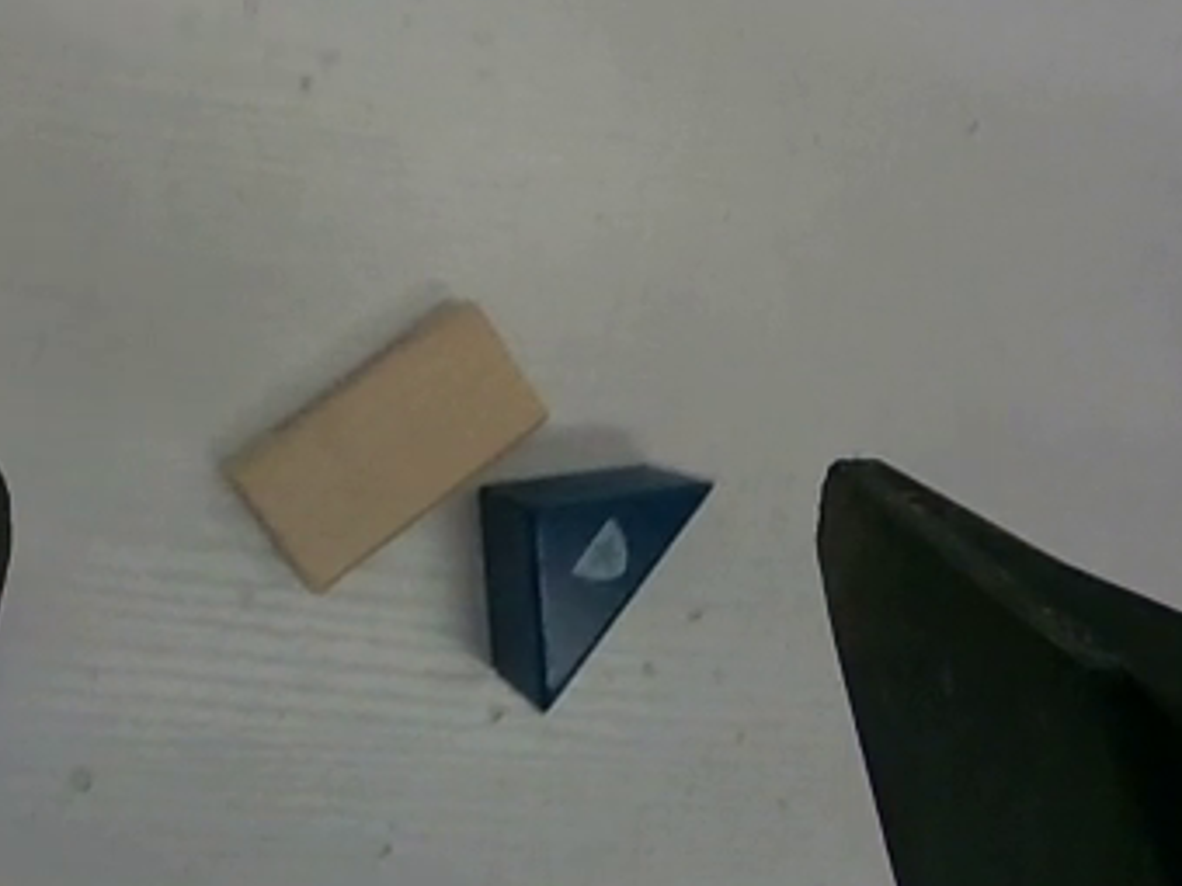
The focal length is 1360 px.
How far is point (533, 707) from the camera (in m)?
0.293
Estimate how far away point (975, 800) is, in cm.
10.6
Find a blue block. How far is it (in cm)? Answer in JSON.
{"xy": [571, 543], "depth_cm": 26.3}
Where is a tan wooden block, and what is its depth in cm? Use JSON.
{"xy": [338, 477], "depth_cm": 26.3}
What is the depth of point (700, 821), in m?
0.308
